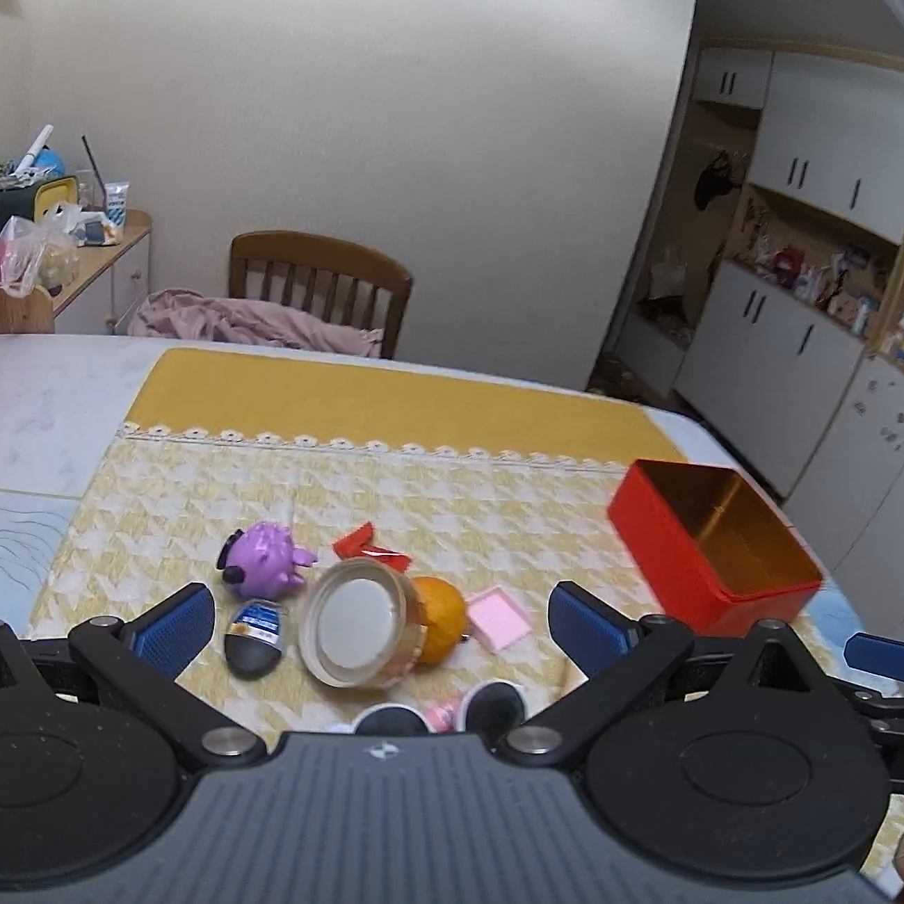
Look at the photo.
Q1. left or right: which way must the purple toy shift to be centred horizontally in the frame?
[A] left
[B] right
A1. B

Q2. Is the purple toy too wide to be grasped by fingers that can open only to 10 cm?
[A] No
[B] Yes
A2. A

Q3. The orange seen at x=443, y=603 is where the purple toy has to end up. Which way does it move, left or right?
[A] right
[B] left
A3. A

